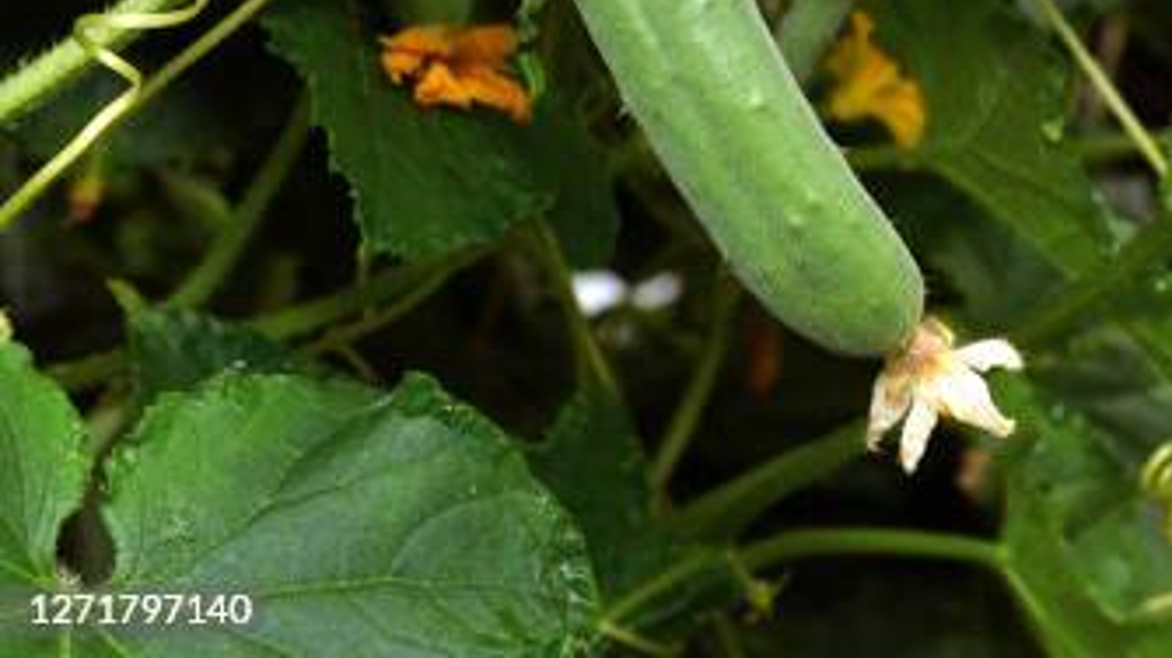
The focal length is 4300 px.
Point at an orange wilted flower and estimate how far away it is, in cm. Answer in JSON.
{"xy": [456, 68], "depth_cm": 77.8}
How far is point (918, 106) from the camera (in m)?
0.875
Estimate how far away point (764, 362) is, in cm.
97.3
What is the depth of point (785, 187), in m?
0.644
